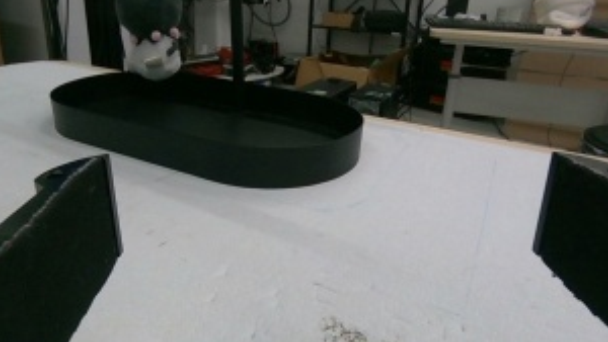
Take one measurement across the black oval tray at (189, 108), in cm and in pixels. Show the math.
Actual span ≈ 25.3 cm
Opposite edges: (53, 103), (357, 153)
Apparent span = √((357 − 53)² + (153 − 103)²) = 308 px
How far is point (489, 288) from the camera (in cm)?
20.9
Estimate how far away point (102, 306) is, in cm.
19.0
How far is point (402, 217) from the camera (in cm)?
26.9
